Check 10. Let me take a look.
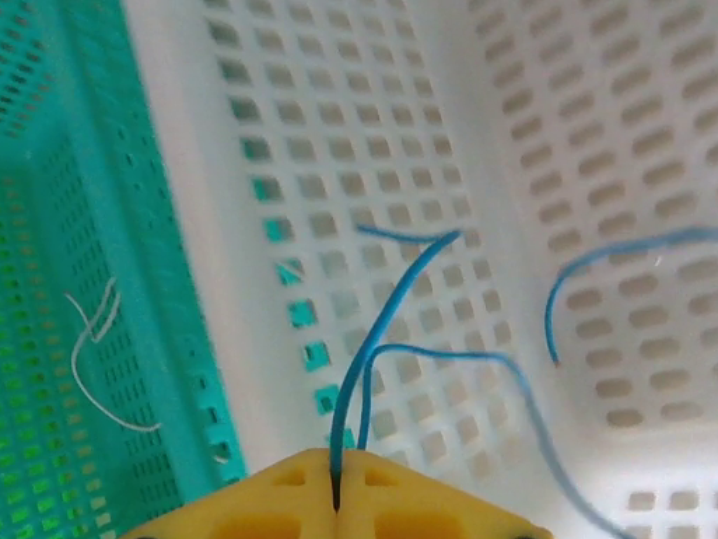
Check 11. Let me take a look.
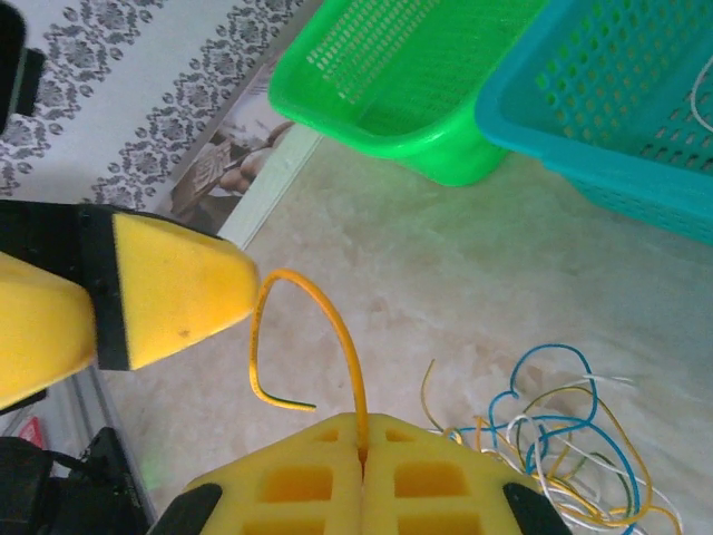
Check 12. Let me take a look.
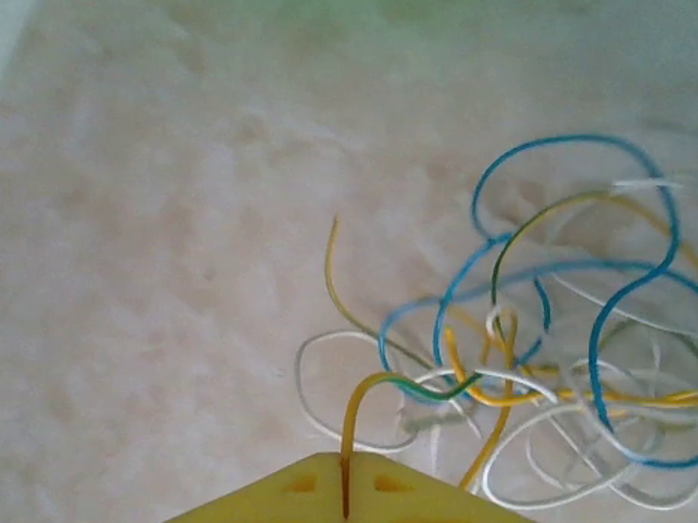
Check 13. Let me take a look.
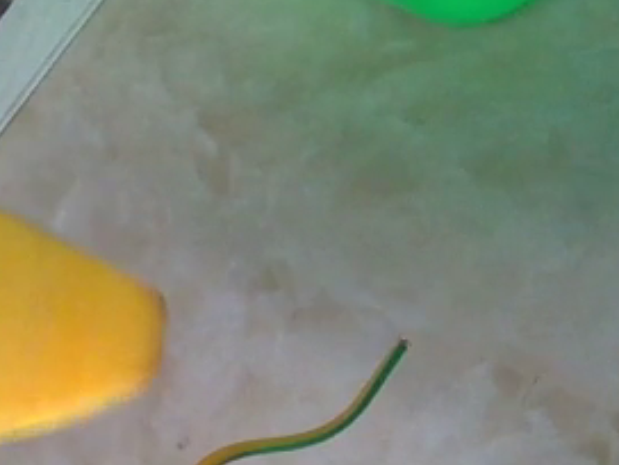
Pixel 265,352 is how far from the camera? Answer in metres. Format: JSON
{"value_m": 0.32}
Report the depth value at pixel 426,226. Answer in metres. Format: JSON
{"value_m": 0.31}
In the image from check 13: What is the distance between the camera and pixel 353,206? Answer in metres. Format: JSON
{"value_m": 0.33}
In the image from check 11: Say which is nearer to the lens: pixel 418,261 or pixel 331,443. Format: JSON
{"value": "pixel 331,443"}
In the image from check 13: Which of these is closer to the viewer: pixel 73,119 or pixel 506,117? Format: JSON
{"value": "pixel 506,117"}
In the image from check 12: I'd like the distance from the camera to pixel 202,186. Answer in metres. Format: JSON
{"value_m": 0.28}
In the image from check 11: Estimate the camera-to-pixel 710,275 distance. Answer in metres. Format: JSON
{"value_m": 0.23}
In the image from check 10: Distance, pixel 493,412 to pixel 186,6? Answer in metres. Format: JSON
{"value_m": 0.13}
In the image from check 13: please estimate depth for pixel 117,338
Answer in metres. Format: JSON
{"value_m": 0.14}
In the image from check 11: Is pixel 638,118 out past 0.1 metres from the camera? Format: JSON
{"value": true}
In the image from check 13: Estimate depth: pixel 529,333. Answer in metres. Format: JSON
{"value_m": 0.28}
